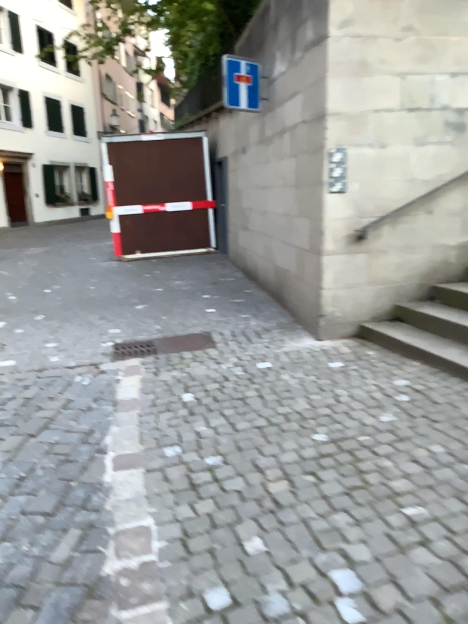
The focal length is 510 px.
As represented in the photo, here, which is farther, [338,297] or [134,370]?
[338,297]

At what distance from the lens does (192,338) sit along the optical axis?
493 centimetres

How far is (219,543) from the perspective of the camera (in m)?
2.01

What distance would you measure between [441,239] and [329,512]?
308cm

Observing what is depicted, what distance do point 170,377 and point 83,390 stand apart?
65 centimetres

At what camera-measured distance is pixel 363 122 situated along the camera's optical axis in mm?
4238

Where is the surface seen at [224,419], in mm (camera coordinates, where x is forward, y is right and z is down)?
(3137, -53, 696)

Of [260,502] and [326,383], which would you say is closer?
[260,502]

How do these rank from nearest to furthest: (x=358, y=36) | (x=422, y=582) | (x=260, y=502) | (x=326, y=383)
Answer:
(x=422, y=582) → (x=260, y=502) → (x=326, y=383) → (x=358, y=36)

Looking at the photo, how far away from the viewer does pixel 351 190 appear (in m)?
4.34

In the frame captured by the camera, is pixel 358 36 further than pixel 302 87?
No

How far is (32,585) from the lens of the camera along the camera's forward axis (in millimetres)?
1864

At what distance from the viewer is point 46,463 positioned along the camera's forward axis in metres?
2.73

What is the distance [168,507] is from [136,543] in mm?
250

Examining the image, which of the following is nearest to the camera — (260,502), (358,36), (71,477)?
(260,502)

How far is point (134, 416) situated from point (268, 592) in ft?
5.62

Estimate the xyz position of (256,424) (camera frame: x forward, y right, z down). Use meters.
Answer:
(3.04, 0.14, 0.70)

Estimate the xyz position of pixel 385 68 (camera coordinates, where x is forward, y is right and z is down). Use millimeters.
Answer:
(4184, 1238, -1928)

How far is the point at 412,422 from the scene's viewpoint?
114 inches

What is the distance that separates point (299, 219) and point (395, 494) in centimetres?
302

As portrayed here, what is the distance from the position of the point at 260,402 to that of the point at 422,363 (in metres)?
1.31

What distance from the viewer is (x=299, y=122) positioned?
4.70m

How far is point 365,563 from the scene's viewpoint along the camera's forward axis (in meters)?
1.83
